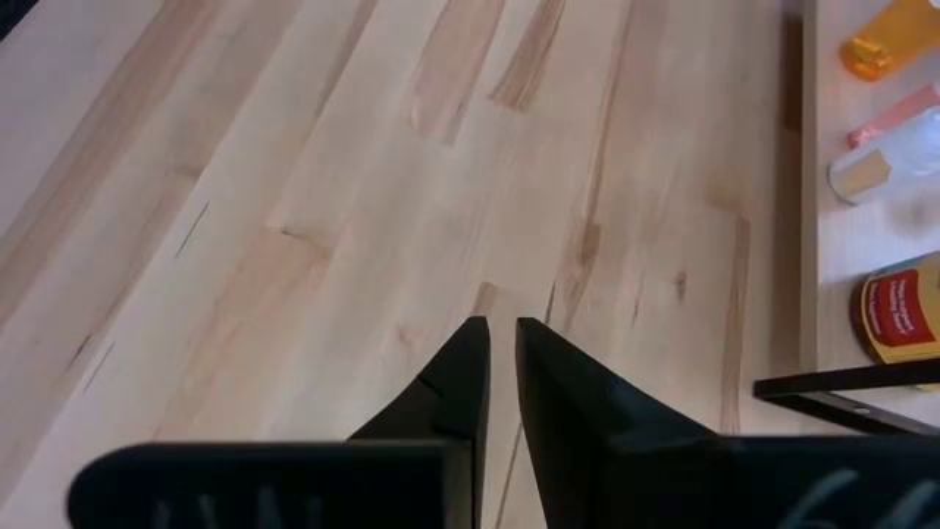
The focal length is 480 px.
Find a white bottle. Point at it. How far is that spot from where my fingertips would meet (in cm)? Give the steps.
Where the fingertips would meet: pixel (516, 342), depth ≈ 10.9 cm
White bottle: pixel (892, 163), depth ≈ 27.4 cm
Forward = object depth - fingertip depth = 27.4 - 10.9 = 16.5 cm
Right of the fingertips ≈ 23.3 cm
Down from the fingertips ≈ -7.4 cm
Straight-line distance = √(forward² + right² + down²) = √(16.5² + 23.3² + (-7.4)²) = 29.5 cm
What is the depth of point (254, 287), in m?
0.284
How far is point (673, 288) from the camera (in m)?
0.314
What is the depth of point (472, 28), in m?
0.355
